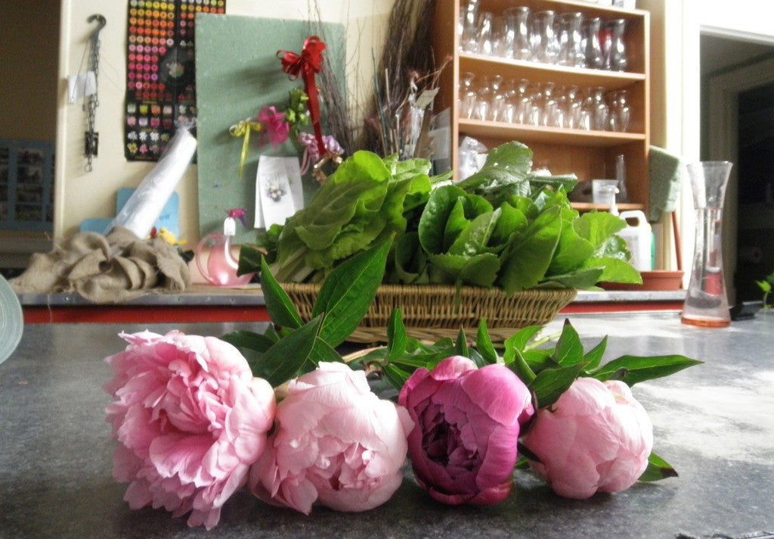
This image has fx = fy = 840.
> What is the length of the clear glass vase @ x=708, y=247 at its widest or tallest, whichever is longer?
It's 26 centimetres long.
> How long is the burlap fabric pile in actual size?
I'd guess 41 centimetres.
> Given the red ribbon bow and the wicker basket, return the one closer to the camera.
The wicker basket, by the look of it.
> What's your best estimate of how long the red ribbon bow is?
32 centimetres or so.
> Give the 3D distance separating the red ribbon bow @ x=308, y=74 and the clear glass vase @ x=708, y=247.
About 139 centimetres apart.
